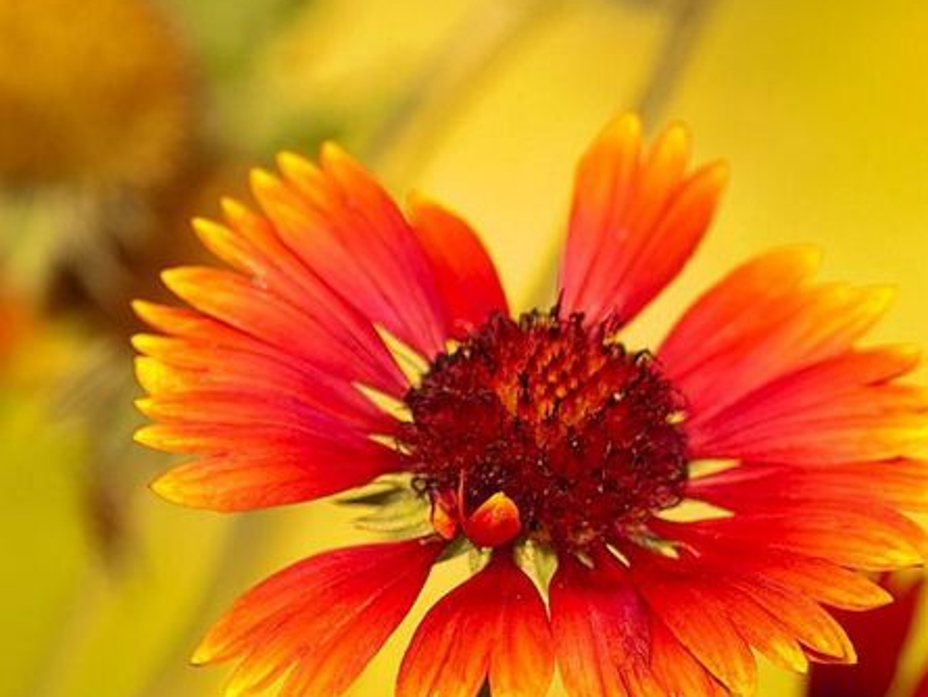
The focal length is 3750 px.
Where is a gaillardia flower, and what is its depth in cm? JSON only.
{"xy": [539, 445], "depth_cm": 29.2}
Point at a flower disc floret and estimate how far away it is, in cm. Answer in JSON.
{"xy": [547, 430], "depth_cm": 29.2}
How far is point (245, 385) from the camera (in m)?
0.286
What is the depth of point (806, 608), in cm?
27.2
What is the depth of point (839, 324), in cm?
30.1
